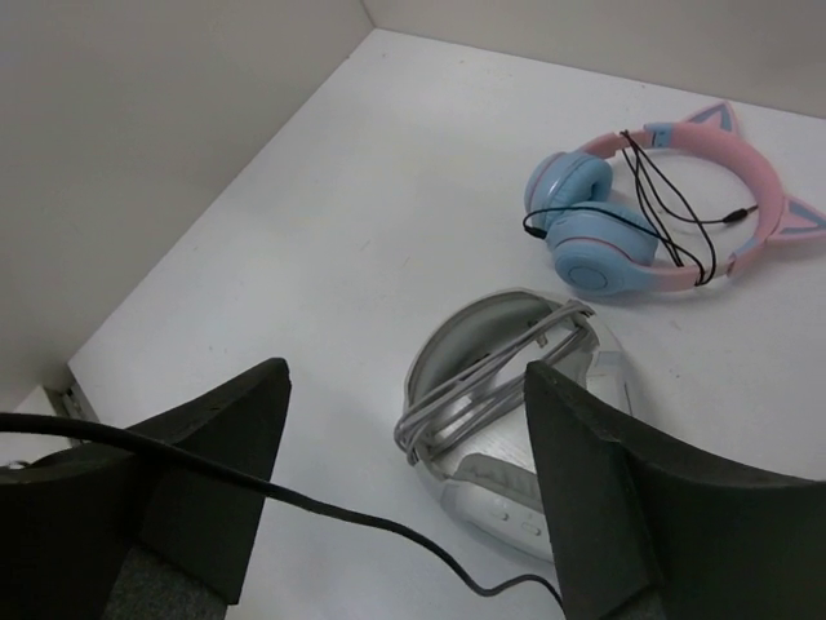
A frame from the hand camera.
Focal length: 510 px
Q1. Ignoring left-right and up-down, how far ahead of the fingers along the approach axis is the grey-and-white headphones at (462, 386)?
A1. 13.4 cm more.

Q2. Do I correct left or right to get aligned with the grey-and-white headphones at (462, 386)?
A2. Looks like right.

